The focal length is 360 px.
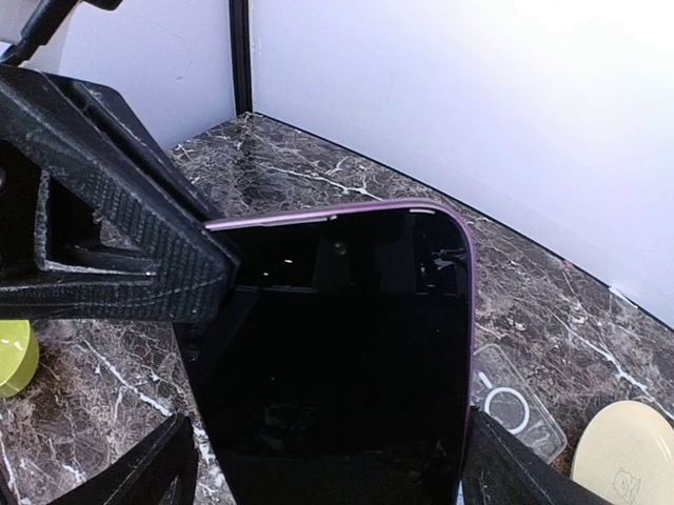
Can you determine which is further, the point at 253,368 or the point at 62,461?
the point at 62,461

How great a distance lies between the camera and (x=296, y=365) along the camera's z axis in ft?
0.261

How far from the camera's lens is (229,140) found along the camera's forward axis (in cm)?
64.8

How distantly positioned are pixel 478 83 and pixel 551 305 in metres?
0.332

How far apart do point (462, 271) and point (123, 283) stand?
7.2 centimetres

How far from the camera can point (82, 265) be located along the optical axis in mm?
75

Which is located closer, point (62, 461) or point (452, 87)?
point (62, 461)

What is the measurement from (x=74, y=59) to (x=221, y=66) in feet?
1.083

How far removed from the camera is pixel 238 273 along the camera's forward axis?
7.5 cm

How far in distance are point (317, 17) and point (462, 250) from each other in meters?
0.637

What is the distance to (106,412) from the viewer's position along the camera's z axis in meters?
0.294

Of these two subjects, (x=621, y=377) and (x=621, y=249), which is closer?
(x=621, y=377)

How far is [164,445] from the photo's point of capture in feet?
0.229

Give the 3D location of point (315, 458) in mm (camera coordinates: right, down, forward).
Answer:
(-3, 55, 86)

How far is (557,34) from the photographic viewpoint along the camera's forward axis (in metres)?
0.343

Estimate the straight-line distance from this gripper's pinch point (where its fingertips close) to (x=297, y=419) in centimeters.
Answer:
1.7

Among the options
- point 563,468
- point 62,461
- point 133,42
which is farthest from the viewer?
point 133,42

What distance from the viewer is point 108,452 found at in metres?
0.266

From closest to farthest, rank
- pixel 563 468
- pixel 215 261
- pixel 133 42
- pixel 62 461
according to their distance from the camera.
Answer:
pixel 215 261
pixel 62 461
pixel 563 468
pixel 133 42

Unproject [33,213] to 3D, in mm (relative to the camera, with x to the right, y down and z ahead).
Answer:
(-76, -10, 71)

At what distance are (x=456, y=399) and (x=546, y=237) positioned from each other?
550 mm

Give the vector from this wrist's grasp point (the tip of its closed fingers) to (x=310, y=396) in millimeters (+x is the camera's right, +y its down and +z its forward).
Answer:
(-4, -18, -12)

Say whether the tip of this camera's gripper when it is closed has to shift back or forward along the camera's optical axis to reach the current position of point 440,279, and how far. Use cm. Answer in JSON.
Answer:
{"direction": "back", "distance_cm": 2.1}

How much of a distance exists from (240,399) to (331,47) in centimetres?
63.3

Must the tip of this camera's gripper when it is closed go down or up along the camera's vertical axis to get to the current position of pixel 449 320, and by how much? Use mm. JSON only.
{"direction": "up", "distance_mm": 37}

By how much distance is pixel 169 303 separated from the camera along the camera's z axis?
7.2cm

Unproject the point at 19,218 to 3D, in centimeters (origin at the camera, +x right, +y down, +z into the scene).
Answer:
(-7.7, -0.9, 6.7)
